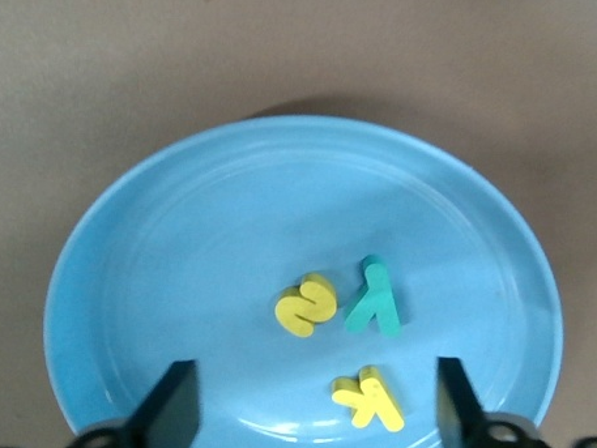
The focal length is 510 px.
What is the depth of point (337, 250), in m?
0.20
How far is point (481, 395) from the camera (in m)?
0.22
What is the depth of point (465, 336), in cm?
21.2
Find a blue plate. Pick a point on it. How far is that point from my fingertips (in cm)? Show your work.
Where the fingertips would meet: pixel (318, 377), depth ≈ 16.4 cm
Blue plate: pixel (177, 265), depth ≈ 19.9 cm
Forward = object depth − fingertip depth = 19.9 − 16.4 = 3.5 cm
Right of the fingertips ≈ -5.8 cm
Down from the fingertips ≈ -3.1 cm
Straight-line distance = √(forward² + right² + down²) = √(3.5² + (-5.8)² + (-3.1)²) = 7.4 cm
